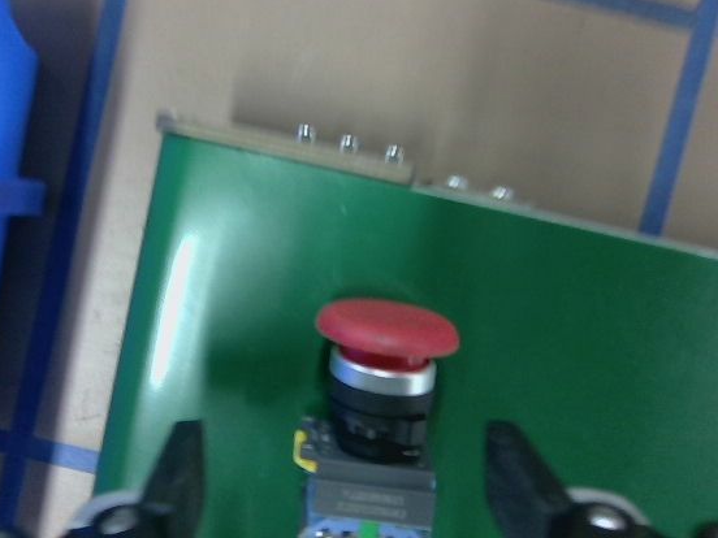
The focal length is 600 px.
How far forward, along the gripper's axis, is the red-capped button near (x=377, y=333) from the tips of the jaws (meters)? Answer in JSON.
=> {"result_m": 0.02}
